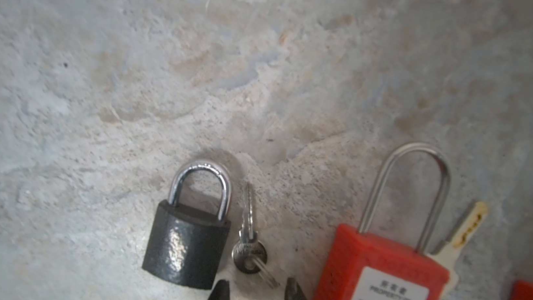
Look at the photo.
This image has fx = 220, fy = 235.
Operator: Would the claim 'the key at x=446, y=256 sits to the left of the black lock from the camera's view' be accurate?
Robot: no
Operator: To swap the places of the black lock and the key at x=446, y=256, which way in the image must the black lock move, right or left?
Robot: right
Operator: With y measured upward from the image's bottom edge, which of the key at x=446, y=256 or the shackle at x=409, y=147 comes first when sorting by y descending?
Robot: the shackle
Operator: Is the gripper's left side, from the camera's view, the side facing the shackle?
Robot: no
